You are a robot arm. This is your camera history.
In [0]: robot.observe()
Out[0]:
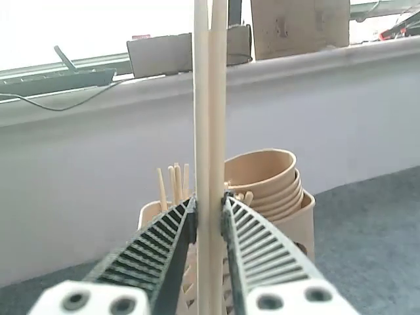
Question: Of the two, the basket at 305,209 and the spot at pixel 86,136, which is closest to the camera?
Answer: the basket at 305,209

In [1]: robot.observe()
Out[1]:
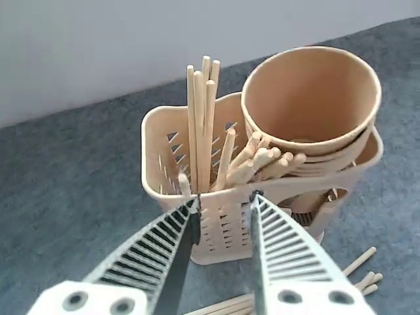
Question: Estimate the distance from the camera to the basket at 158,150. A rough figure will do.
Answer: about 227mm

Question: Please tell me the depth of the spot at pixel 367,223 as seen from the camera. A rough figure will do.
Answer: about 312mm

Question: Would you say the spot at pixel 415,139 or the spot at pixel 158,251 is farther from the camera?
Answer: the spot at pixel 415,139

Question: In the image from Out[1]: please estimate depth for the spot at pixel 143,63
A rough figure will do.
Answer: about 421mm

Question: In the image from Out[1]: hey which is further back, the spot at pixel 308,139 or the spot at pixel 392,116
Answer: the spot at pixel 392,116

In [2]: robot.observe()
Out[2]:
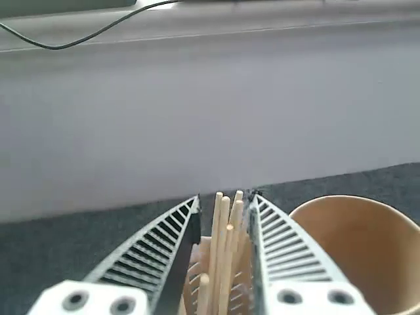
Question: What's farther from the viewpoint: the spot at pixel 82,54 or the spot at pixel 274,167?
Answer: the spot at pixel 274,167

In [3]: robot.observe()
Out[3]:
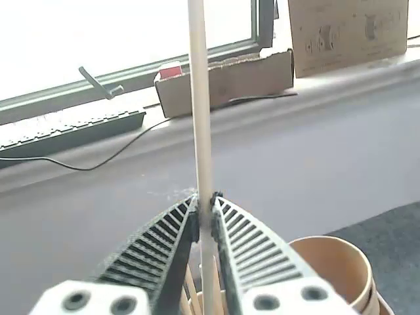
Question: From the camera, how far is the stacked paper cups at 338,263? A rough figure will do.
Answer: about 239mm

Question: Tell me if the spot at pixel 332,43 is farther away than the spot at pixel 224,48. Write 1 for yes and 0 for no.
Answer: 0

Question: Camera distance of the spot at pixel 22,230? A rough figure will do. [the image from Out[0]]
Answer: about 454mm

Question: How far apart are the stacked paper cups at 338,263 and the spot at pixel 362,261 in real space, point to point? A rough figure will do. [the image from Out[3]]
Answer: about 29mm

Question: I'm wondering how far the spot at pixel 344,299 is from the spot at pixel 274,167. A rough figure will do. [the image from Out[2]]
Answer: about 387mm

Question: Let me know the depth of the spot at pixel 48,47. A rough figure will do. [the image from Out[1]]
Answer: about 365mm

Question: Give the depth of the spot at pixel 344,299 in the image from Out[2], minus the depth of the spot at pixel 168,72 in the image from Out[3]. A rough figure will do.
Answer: -326mm

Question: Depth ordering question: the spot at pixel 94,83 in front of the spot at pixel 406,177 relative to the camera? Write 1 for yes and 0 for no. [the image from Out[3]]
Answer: 0

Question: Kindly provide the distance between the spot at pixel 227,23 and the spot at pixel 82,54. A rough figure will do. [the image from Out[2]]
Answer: about 153mm

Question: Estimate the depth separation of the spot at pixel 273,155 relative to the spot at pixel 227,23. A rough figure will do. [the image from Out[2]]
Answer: about 155mm

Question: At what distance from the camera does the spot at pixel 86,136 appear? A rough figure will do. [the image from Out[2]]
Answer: about 375mm

